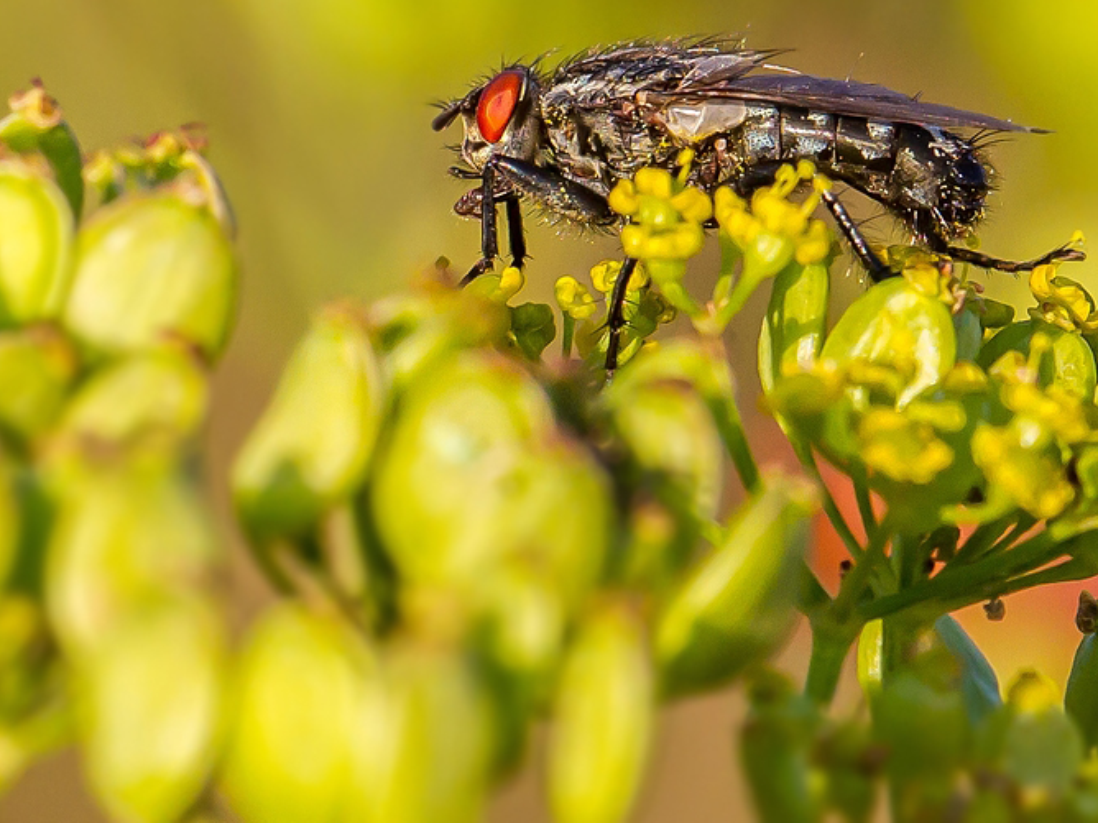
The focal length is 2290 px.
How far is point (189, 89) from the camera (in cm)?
5.2
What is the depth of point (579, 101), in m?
0.04
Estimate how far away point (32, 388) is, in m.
0.03
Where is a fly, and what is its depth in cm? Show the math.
Pixel: (724, 143)
Opposite edges: (433, 124), (1079, 252)
Span in the image = √((1079 − 433)² + (252 − 124)²) = 659 px
True span ≈ 1.2 cm
Depth = focal length × true span ÷ span in the image = 2290 × 1.2 ÷ 659 = 4.2 cm
